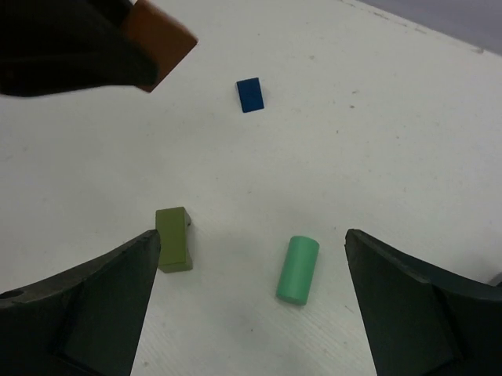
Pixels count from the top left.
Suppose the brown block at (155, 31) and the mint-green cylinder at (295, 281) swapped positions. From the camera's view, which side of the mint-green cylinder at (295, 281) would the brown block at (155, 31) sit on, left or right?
right
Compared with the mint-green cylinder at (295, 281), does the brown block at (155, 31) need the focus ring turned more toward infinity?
no
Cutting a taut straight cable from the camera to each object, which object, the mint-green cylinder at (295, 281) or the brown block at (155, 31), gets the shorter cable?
the brown block
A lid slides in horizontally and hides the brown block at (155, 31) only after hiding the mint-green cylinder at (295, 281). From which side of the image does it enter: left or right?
right
